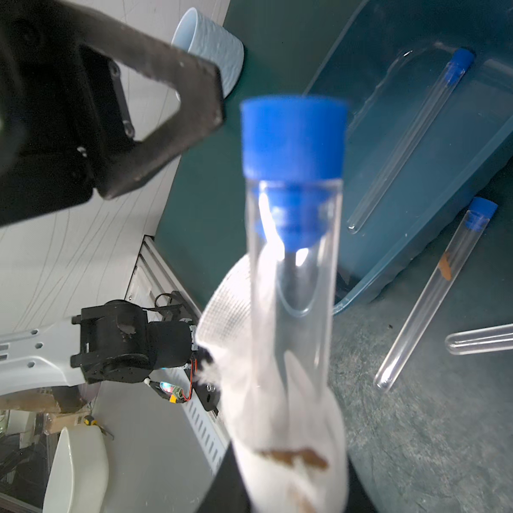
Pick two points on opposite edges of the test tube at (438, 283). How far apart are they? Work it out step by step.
Physical size ≈ 15.8 cm
Edge pixels: (378, 387), (487, 200)
Size in pixels = sqrt((487 - 378)^2 + (387 - 200)^2) = 216 px
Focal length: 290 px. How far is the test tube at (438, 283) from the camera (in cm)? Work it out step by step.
Distance = focal length * physical size / size in pixels = 290 * 15.8 / 216 = 21.2 cm
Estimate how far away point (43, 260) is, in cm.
53.1
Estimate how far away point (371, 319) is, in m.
0.255
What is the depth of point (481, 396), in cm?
19.4
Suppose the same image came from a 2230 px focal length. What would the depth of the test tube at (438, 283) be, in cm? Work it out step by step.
Distance = focal length * physical size / size in pixels = 2230 * 15.8 / 216 = 163.1 cm
